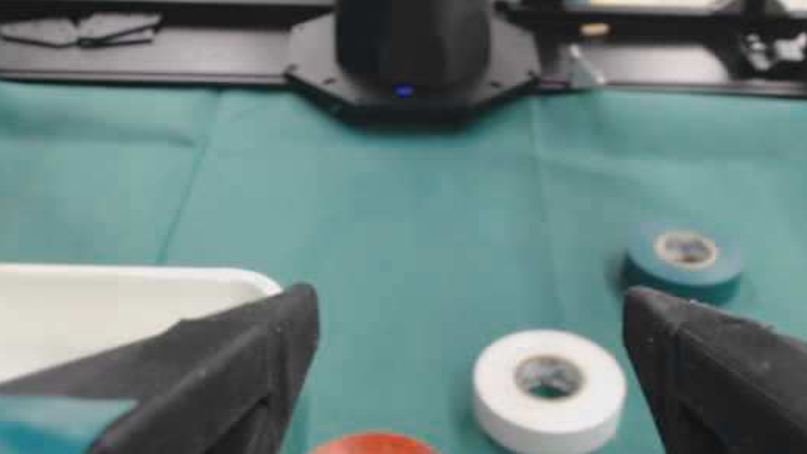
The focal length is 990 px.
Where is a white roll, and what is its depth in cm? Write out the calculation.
Location: (548, 387)
Edge pixels: (475, 394), (625, 394)
Apparent span = 625 - 475 = 150 px
Real span ≈ 7.4 cm
Distance = focal length * real span / apparent span = 990 * 7.4 / 150 = 48.8 cm
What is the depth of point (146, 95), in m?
0.800
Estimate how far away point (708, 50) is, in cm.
92.1
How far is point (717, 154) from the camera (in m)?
0.756
